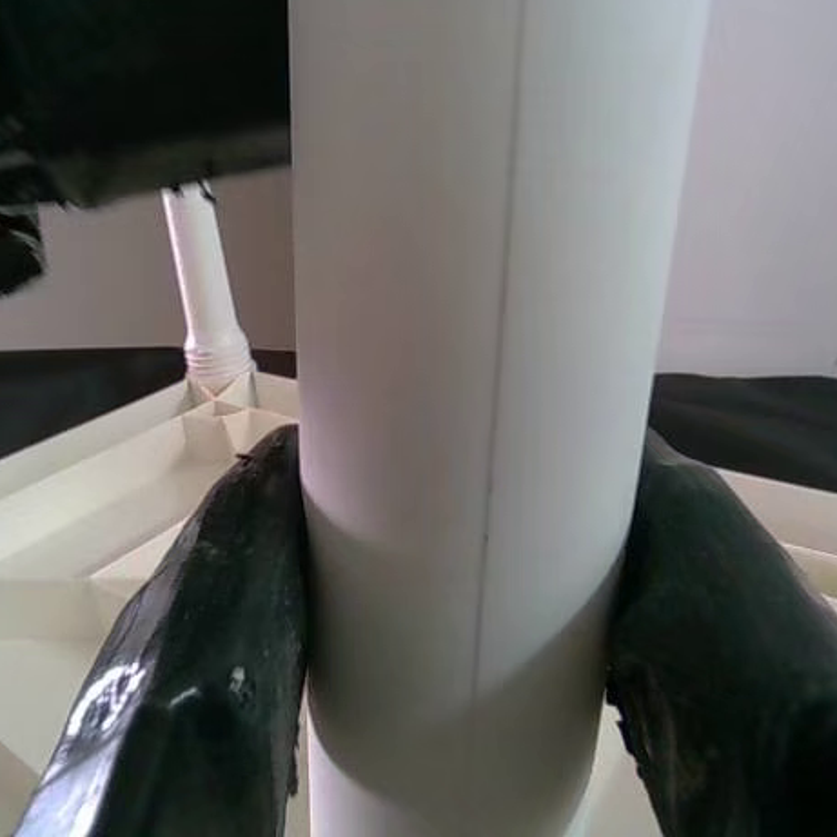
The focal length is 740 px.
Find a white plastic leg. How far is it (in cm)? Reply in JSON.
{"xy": [492, 115], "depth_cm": 5.5}
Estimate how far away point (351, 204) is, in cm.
6.1
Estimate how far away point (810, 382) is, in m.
0.525
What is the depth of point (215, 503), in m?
0.070
